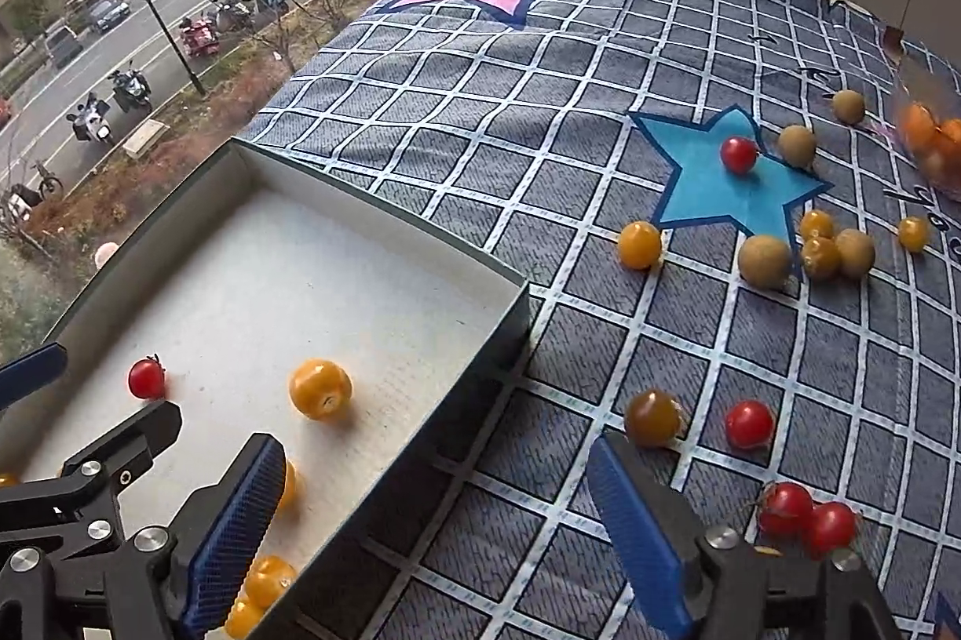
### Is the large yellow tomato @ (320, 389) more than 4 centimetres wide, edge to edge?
No

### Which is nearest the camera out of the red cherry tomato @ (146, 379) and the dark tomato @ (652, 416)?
The dark tomato

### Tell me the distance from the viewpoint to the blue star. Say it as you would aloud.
Twenty-two centimetres

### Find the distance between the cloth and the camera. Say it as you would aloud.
Twenty-seven centimetres

